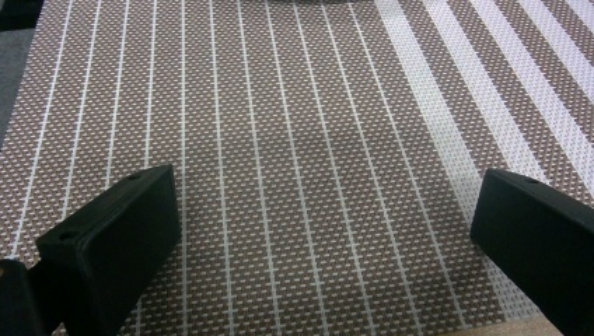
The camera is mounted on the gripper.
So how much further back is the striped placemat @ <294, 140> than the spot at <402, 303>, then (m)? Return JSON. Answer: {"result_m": 0.023}
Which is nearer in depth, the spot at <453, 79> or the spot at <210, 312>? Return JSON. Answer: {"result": "spot at <210, 312>"}
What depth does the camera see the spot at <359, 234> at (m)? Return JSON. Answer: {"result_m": 0.096}
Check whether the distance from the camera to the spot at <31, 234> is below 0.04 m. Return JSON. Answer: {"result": false}
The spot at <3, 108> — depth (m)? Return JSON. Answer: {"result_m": 0.846}
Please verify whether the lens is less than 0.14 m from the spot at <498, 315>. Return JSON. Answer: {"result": true}
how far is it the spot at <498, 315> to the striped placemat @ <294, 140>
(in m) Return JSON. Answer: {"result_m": 0.082}
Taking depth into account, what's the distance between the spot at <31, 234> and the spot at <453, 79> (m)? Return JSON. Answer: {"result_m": 0.160}
